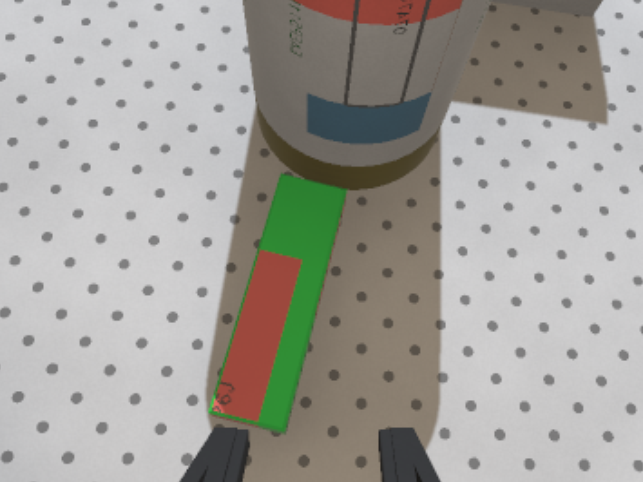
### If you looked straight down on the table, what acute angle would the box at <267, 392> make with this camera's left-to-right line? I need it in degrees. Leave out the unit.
76

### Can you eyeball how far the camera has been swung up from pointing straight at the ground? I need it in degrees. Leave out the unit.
22

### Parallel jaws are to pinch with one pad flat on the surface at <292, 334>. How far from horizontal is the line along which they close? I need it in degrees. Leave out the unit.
90

